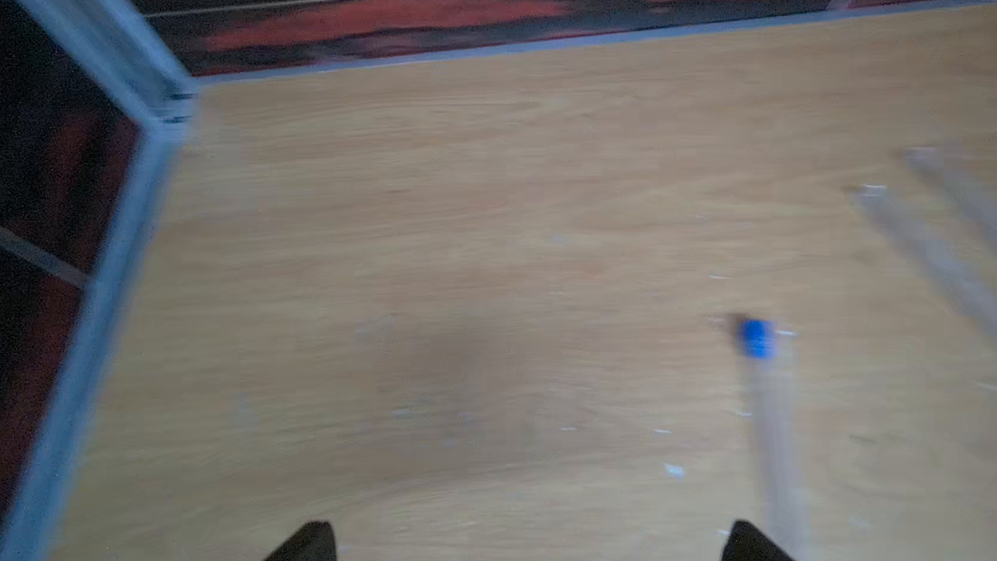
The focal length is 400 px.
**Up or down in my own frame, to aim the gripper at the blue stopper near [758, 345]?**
Down.

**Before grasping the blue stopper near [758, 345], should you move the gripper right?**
Yes.

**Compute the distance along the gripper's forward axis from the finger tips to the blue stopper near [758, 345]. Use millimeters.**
153 mm.

